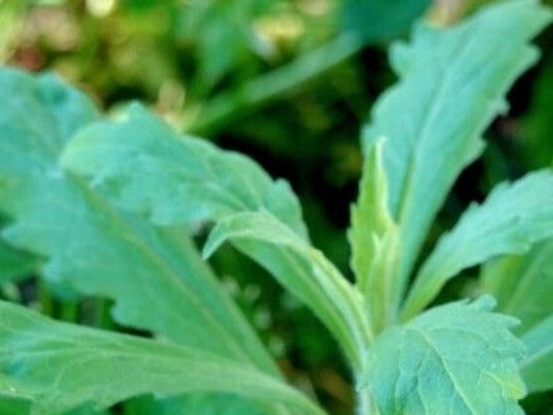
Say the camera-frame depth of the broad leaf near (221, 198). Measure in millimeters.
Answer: 258 mm
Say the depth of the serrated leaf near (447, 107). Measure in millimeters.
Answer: 288 mm
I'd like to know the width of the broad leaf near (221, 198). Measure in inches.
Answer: 0.6 in
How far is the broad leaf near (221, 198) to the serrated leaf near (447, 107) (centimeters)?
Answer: 4.7 cm
